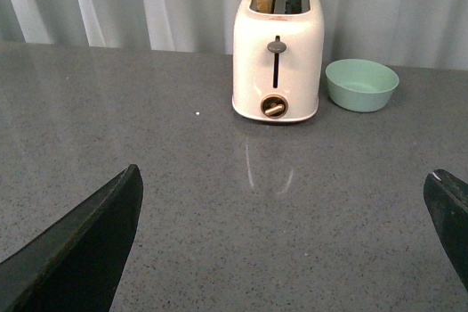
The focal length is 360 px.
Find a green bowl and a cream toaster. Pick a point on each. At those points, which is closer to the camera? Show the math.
Green bowl: at (360, 94), depth ≈ 55.2 cm
Cream toaster: at (278, 45), depth ≈ 45.0 cm
Depths: 45.0 < 55.2
Answer: cream toaster
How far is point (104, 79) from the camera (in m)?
0.69
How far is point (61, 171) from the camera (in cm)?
46.0
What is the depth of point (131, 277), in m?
0.33
